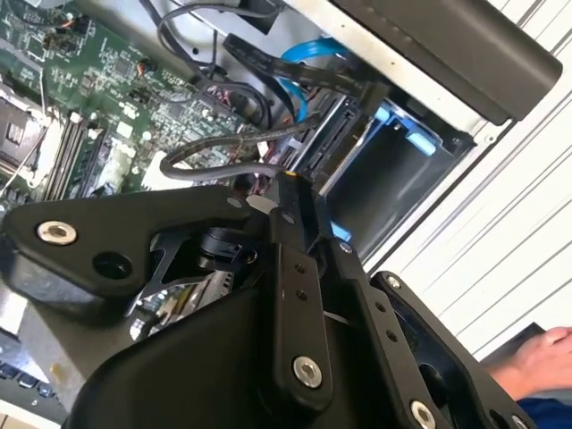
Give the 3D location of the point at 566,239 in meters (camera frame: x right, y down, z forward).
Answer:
(0.292, 0.028, 0.364)

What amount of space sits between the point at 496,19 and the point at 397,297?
0.14m

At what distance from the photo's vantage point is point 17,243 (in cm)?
6.5

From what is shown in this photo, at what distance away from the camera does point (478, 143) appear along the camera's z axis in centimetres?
17.5

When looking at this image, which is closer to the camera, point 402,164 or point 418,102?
point 418,102

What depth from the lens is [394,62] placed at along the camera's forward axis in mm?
162

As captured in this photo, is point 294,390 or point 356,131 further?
point 356,131

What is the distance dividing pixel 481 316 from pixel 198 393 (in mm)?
445

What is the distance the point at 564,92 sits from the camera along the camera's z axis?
308 mm

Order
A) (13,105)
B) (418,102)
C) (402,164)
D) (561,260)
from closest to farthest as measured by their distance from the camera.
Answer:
(418,102)
(402,164)
(13,105)
(561,260)

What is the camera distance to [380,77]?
178 millimetres

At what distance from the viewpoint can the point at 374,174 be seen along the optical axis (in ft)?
0.78

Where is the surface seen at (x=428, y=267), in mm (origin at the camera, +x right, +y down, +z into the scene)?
(163, 62, 400)

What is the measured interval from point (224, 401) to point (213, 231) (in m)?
0.05

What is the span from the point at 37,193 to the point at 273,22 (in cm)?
32.5

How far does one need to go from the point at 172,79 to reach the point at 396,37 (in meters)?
0.23

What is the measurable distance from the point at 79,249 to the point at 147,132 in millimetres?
293

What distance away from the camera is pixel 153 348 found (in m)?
0.06

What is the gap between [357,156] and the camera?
0.767ft

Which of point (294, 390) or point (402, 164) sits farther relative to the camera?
point (402, 164)

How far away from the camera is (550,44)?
0.963 ft

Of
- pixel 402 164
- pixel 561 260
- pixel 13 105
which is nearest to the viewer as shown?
pixel 402 164

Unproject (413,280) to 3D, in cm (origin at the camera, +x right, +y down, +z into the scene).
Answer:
(15.0, 7.8, 41.0)
